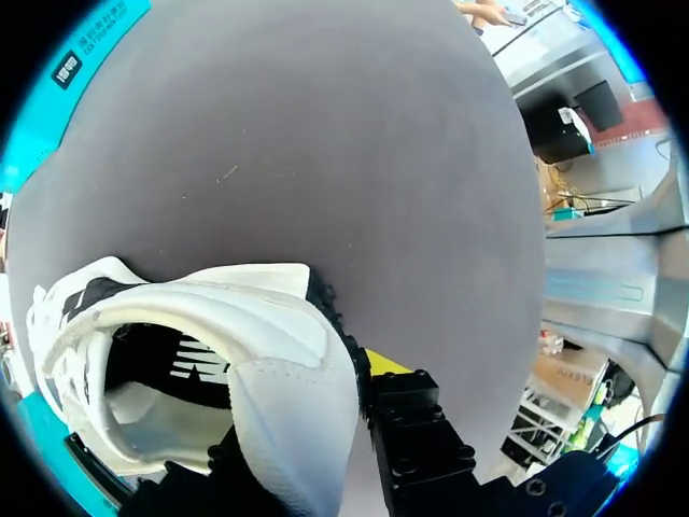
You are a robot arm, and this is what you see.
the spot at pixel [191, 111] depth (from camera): 4.8 inches
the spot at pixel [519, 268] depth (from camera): 7.5 inches
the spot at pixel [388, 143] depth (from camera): 6.1 inches
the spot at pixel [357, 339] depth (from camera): 6.1 inches
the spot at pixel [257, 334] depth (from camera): 2.8 inches
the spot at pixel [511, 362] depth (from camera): 7.8 inches
